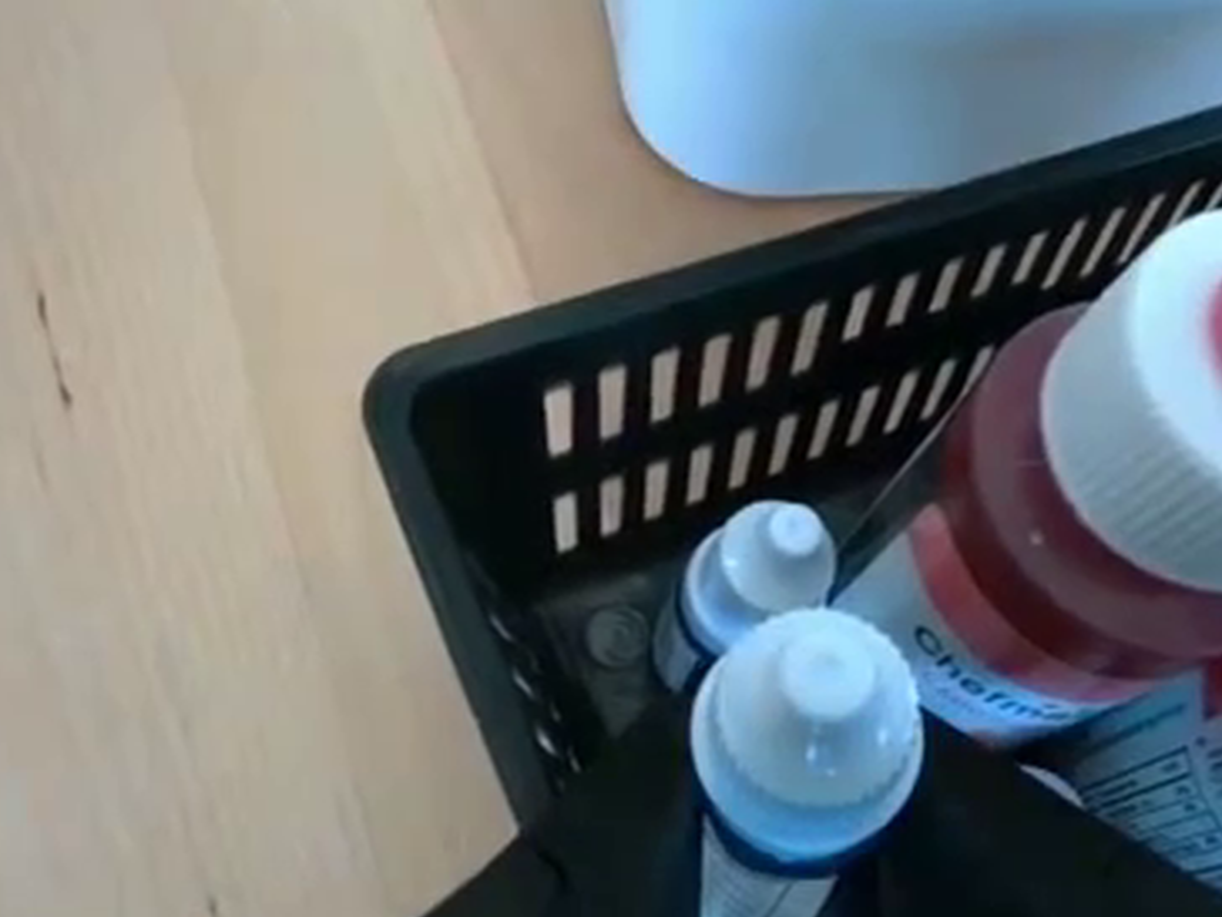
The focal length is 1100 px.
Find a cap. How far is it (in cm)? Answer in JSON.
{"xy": [807, 717], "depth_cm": 7.7}
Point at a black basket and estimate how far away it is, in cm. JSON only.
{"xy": [753, 374], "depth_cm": 14.9}
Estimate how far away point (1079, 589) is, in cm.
8.9
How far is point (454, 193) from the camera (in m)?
0.188
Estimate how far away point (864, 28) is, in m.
0.154
